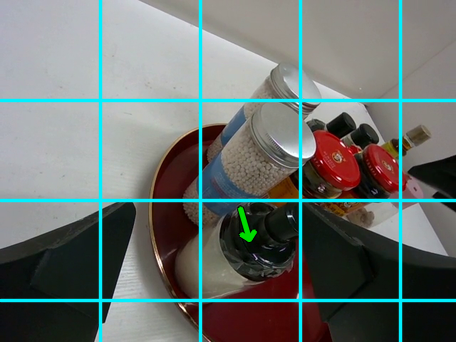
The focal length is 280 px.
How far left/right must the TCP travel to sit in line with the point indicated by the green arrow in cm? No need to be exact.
right: 2cm
